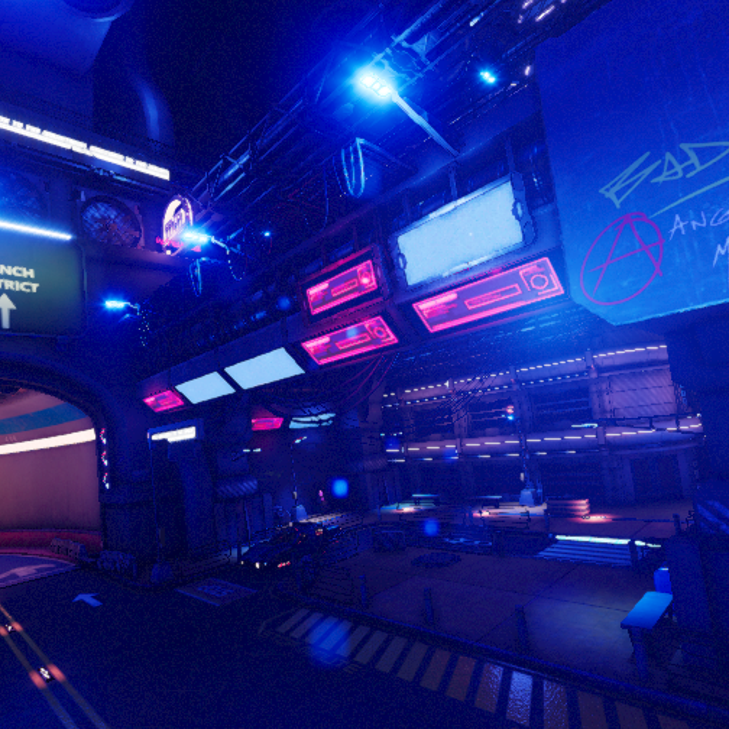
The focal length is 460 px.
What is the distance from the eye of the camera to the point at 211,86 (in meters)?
49.9

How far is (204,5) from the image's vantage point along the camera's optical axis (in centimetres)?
5617

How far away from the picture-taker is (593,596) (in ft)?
46.9

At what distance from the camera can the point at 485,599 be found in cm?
1488

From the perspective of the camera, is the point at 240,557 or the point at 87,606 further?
the point at 240,557

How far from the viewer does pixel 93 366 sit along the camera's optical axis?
84.0 feet

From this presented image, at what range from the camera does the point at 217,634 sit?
47.6 ft

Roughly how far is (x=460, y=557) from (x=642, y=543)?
25.2ft

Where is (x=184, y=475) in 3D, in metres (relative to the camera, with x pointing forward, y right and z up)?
(25.68, -10.32, -6.40)

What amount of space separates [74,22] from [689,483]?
1995 inches

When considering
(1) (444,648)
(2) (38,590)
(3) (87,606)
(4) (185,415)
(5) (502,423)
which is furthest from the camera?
(5) (502,423)

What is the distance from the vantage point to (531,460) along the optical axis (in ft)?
103

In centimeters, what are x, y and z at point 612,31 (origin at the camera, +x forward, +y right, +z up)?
(949, 468, 626)

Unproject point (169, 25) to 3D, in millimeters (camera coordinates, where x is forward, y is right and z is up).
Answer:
(52142, -21087, 36297)

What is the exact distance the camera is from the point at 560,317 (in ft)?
74.7

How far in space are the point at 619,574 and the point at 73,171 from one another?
3538cm

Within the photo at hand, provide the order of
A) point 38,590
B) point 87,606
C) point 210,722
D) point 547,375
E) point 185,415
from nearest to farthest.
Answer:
point 210,722 → point 87,606 → point 38,590 → point 185,415 → point 547,375

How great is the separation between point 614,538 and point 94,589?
24.5m

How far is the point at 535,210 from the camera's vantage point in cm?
1064

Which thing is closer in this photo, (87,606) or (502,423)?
(87,606)

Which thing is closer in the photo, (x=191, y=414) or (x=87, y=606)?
(x=87, y=606)

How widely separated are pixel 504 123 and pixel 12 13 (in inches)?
1537

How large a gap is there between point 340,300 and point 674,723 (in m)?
12.4
